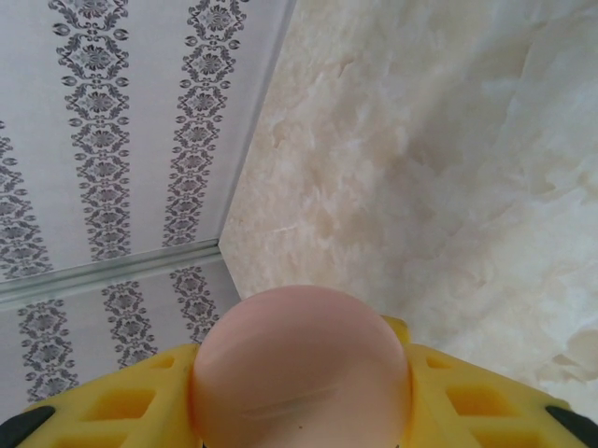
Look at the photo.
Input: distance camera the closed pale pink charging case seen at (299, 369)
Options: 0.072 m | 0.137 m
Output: 0.072 m
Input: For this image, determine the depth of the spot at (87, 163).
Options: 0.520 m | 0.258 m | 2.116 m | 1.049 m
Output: 0.520 m
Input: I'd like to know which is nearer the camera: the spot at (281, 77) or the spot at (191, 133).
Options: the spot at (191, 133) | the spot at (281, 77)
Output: the spot at (281, 77)
